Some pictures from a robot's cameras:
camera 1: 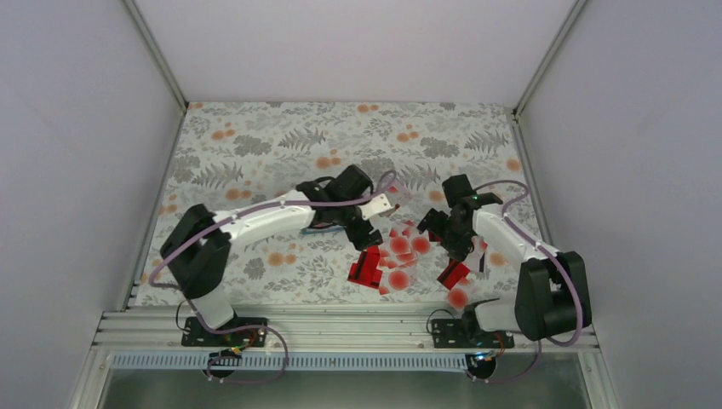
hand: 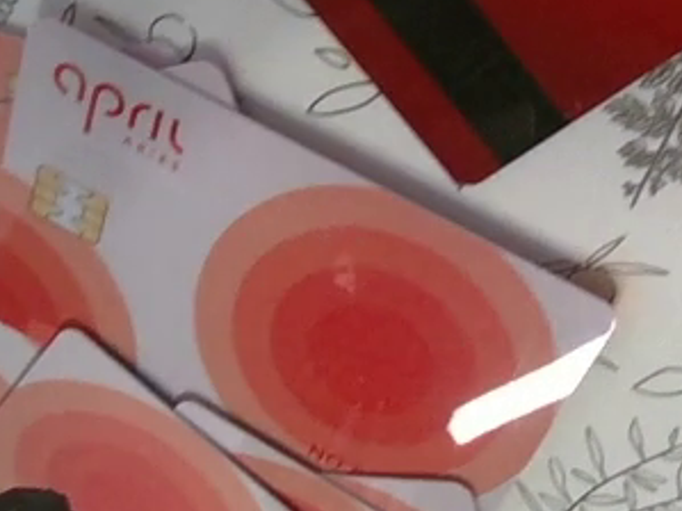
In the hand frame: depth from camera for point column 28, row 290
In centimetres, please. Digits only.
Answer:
16.1
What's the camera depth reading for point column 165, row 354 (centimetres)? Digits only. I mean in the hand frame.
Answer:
15.7
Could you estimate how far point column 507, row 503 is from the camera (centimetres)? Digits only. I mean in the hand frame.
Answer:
15.2
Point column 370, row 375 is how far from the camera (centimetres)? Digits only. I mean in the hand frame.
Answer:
14.4
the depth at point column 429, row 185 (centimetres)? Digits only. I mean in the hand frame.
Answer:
12.8
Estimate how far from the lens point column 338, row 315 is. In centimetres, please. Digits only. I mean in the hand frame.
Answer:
14.1
